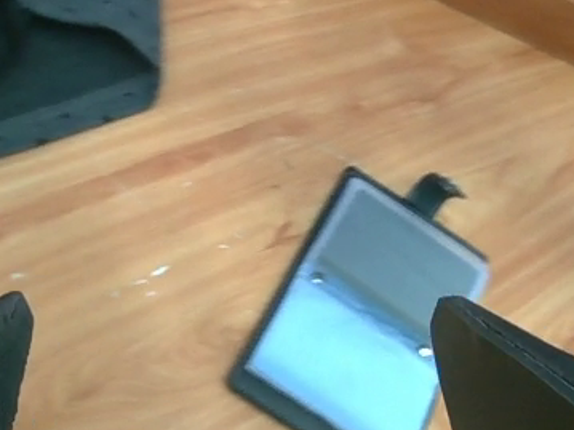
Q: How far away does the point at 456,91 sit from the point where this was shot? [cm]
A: 49.1 centimetres
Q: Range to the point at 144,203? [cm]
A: 36.4 centimetres
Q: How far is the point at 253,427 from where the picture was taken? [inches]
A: 13.2 inches
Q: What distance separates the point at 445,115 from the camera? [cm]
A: 47.6 centimetres
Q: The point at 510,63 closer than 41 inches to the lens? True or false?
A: true
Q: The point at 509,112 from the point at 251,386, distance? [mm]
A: 285 millimetres
